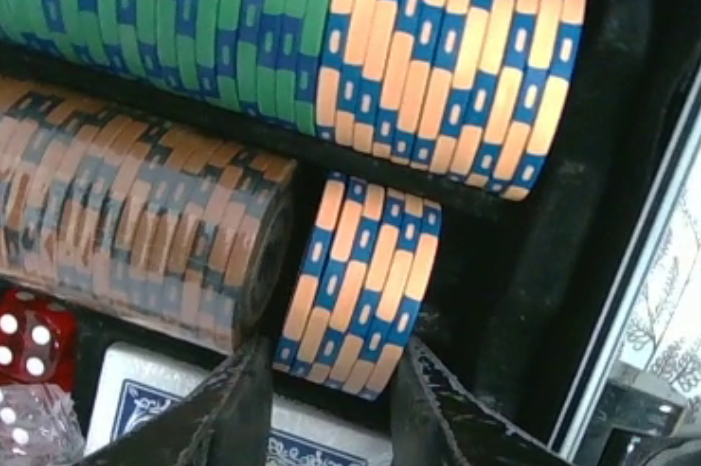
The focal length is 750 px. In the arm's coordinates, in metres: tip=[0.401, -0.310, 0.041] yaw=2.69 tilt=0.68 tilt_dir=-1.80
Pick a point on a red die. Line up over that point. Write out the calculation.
Red die: pixel (33, 330)
Going straight down, the gripper lands at: (323, 355)
Offset right in the picture: about -0.063 m
Offset up in the picture: about 0.003 m
Picture right, in the arm's axes = (cos(yaw), sin(yaw)) = (cos(2.69), sin(2.69)) = (-0.900, 0.436)
Picture up, in the arm's axes = (-sin(yaw), cos(yaw)) = (-0.436, -0.900)
Move = offset right * picture right + offset up * picture up = -0.063 * (-0.900, 0.436) + 0.003 * (-0.436, -0.900) = (0.055, -0.030) m
Goal = tip + move = (0.401, -0.310) + (0.055, -0.030) = (0.456, -0.340) m
Distance to move = sqrt(0.055^2 + (-0.030)^2) = 0.063 m
Lined up before the move (within 0.02 m)? 0.063 >= 0.02, so no
